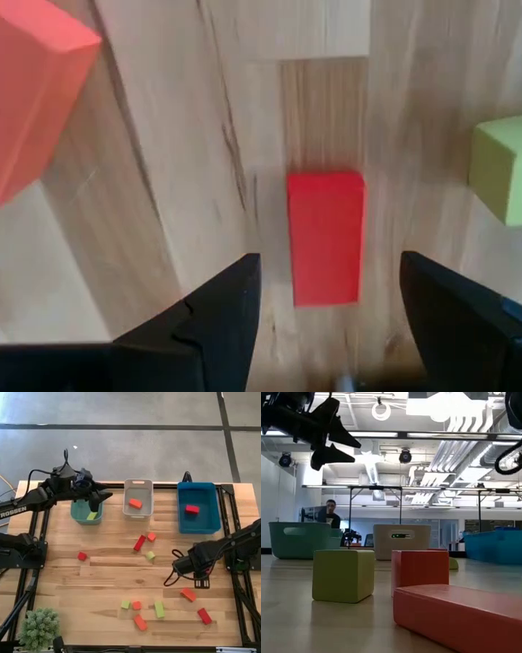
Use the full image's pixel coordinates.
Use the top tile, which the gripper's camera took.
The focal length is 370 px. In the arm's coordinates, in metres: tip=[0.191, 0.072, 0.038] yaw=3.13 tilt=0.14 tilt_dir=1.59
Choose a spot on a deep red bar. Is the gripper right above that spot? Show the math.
Deep red bar: at (326, 237)
Where the gripper would land: (326, 203)
Gap right in the picture: about 0.000 m
Gap up in the picture: about -0.016 m
Picture right, in the arm's axes = (cos(yaw), sin(yaw)) = (cos(3.13), sin(3.13)) = (-1.000, 0.012)
Picture up, in the arm's axes = (-sin(yaw), cos(yaw)) = (-0.012, -1.000)
Move = gap right * picture right + gap up * picture up = 0.000 * (-1.000, 0.012) + (-0.016) * (-0.012, -1.000) = (0.000, 0.016) m
Target = tip + move = (0.191, 0.072) + (0.000, 0.016) = (0.191, 0.088) m
Length of the move = sqrt(0.000^2 + 0.016^2) = 0.016 m
Lined up (within 0.02 m)? 0.016 < 0.02, so yes
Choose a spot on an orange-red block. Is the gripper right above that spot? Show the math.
Orange-red block: at (0, 92)
Where the gripper would land: (326, 203)
Gap right in the picture: about -0.095 m
Gap up in the picture: about 0.048 m
Picture right, in the arm's axes = (cos(yaw), sin(yaw)) = (cos(3.13), sin(3.13)) = (-1.000, 0.012)
Picture up, in the arm's axes = (-sin(yaw), cos(yaw)) = (-0.012, -1.000)
Move = gap right * picture right + gap up * picture up = -0.095 * (-1.000, 0.012) + 0.048 * (-0.012, -1.000) = (0.094, -0.049) m
Target = tip + move = (0.191, 0.072) + (0.094, -0.049) = (0.285, 0.023) m
Length of the move = sqrt(0.094^2 + (-0.049)^2) = 0.106 m
Lined up (within 0.02 m)? 0.106 >= 0.02, so no
